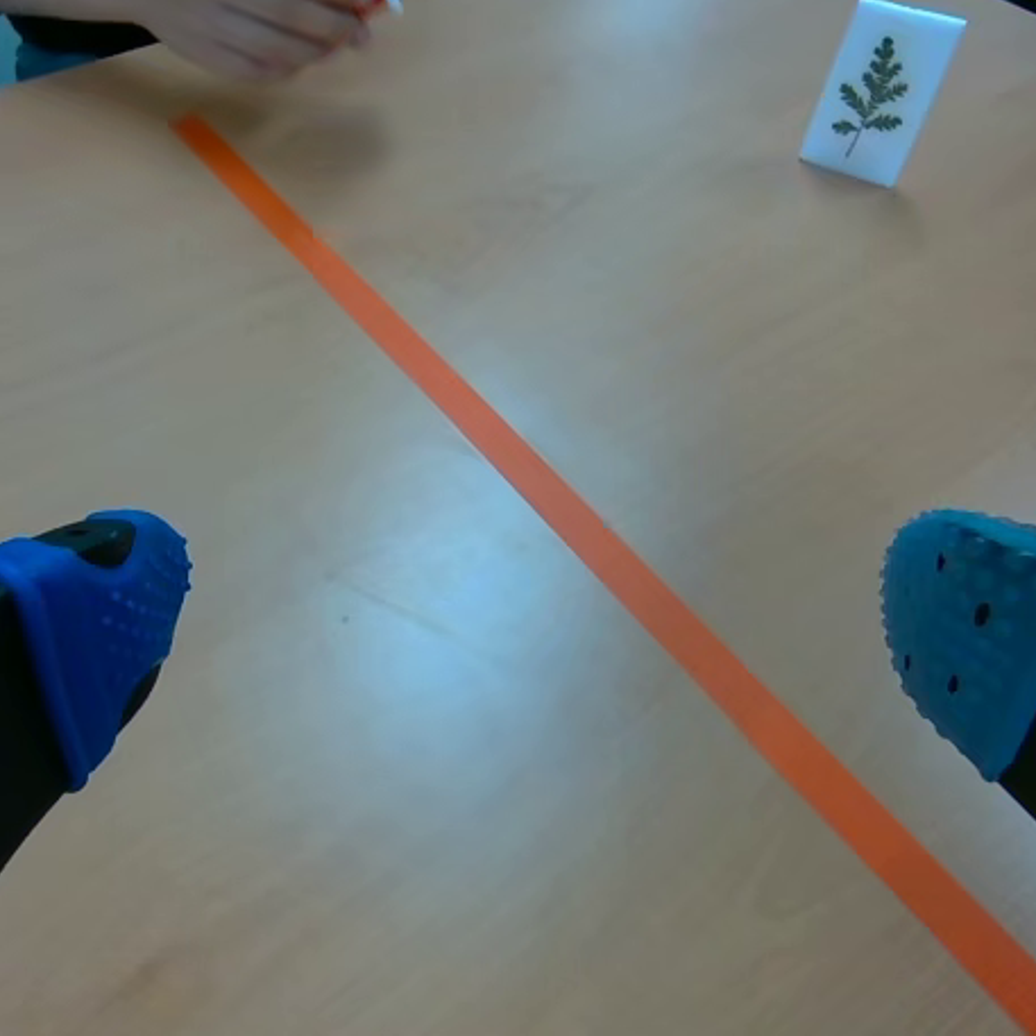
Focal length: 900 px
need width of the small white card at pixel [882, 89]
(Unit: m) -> 0.058 m
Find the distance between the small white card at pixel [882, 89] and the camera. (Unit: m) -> 0.489 m
